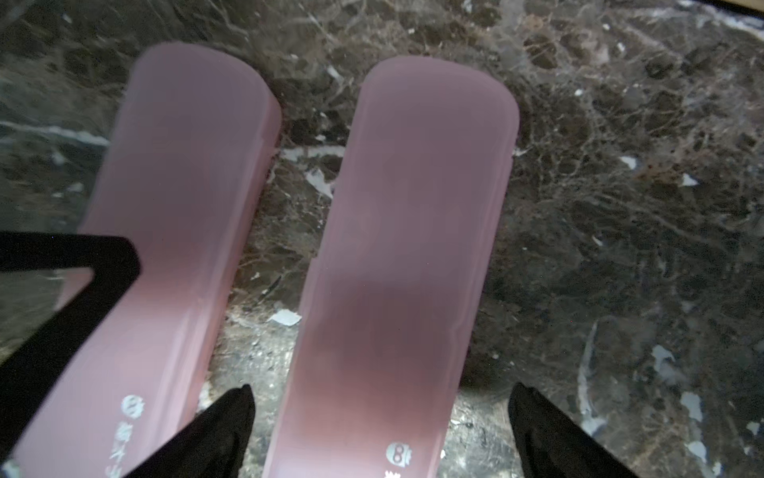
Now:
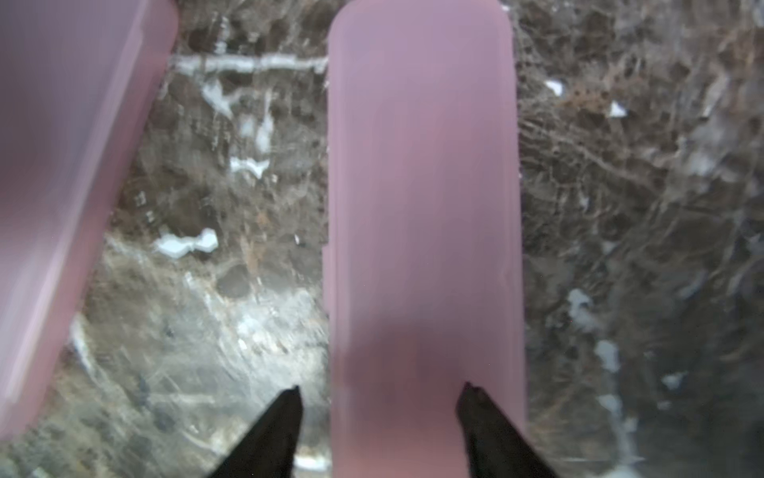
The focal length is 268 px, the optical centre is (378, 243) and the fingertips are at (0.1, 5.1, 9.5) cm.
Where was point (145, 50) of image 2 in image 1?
[262, 151]
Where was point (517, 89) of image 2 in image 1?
[592, 164]
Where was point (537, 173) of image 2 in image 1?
[617, 241]
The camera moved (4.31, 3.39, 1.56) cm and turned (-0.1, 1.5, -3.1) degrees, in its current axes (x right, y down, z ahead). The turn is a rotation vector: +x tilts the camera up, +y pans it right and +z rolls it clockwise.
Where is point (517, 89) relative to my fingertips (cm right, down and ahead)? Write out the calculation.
Same point in image 1: (592, 164)
Lens distortion: small
With the camera's turn undone = (592, 164) rotated by (0.1, -1.5, 3.1) degrees = (585, 176)
Disparity in y = 176 - 89 = 87 px
Pixels from centre = 176 - 243 = -67 px
Depth = (focal length * move down - pixels from centre * move ahead) / disparity = (268 * 3.39 - (-67) * 1.56) / 87 = (908.52 - (-104.52)) / 87 = 1013.04 / 87 = 11.6 cm
Right of the camera ≈ 6.1 cm
Down from the camera ≈ -6.2 cm
Offset = (right, down, depth) - fingertips = (6.1, -6.2, 11.6) - (0.1, 5.1, 9.5) = (6.0, -11.3, 2.1) cm
Would the fingertips close on that exact spot? no
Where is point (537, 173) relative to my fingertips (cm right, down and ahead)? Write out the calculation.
Same point in image 1: (617, 241)
Lens distortion: small
With the camera's turn undone = (617, 241) rotated by (0.1, -1.5, 3.1) degrees = (604, 253)
Disparity in y = 253 - 173 = 80 px
Pixels from centre = 253 - 243 = 10 px
Depth = (focal length * move down - pixels from centre * move ahead) / disparity = (268 * 3.39 - 10 * 1.56) / 80 = (908.52 - 15.6) / 80 = 892.92 / 80 = 11.2 cm
Right of the camera ≈ 6.7 cm
Down from the camera ≈ -2.7 cm
Offset = (right, down, depth) - fingertips = (6.7, -2.7, 11.2) - (0.1, 5.1, 9.5) = (6.6, -7.8, 1.7) cm
Would the fingertips close on that exact spot? no
